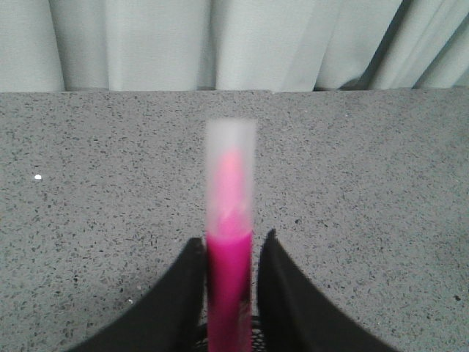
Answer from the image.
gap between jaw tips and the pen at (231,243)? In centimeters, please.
Estimated at 1.6 centimeters.
